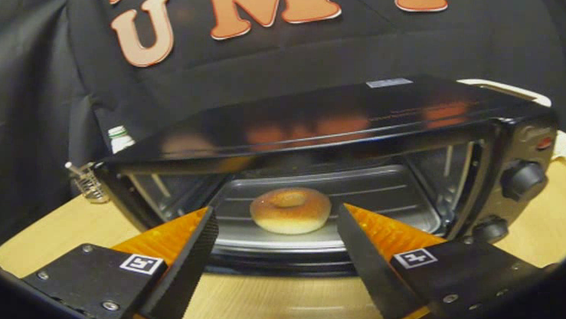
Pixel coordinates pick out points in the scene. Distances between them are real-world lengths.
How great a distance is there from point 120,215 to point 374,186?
45.9 cm

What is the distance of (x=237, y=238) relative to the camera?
0.227m

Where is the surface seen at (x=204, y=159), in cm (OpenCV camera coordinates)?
(-4.9, 0.1, 15.0)

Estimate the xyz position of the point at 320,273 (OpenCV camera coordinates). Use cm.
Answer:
(3.6, 12.5, 21.4)

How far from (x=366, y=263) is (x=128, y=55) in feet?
3.408

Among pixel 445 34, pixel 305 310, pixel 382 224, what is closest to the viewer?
pixel 382 224

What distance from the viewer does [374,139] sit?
0.420ft

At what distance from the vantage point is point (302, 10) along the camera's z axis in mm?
582

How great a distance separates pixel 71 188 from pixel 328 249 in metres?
1.062

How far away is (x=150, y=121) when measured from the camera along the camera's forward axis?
0.898 metres

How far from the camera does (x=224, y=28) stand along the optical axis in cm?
65.0

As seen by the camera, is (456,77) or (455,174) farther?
(456,77)

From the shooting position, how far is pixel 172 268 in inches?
3.34

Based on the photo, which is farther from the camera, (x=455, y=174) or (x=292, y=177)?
(x=292, y=177)

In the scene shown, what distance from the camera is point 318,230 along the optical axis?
8.68 inches

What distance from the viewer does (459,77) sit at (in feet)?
1.943

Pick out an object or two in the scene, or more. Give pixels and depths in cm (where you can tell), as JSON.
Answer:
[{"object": "metal tray", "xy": [390, 198], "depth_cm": 23.6}, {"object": "pale wooden worktop", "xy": [269, 314]}, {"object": "black cloth wall", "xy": [0, 90]}, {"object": "bagel", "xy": [289, 210]}, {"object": "toaster oven", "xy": [330, 159], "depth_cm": 13.5}, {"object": "door", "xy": [276, 260], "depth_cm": 21.8}]

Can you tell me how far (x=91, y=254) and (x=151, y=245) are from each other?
0.106ft
